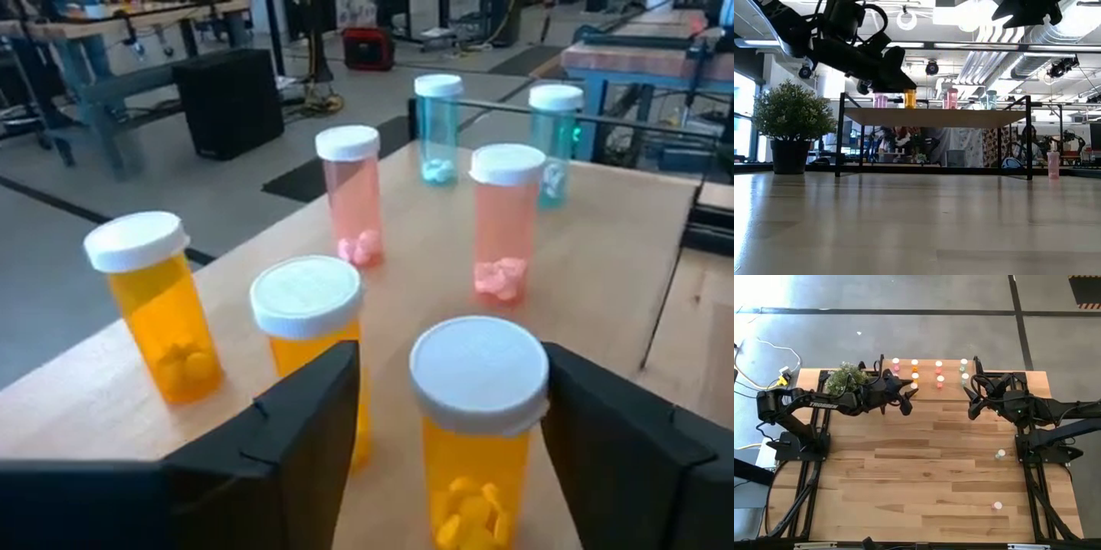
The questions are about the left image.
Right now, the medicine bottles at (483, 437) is 0.023 metres from the gripper tips.
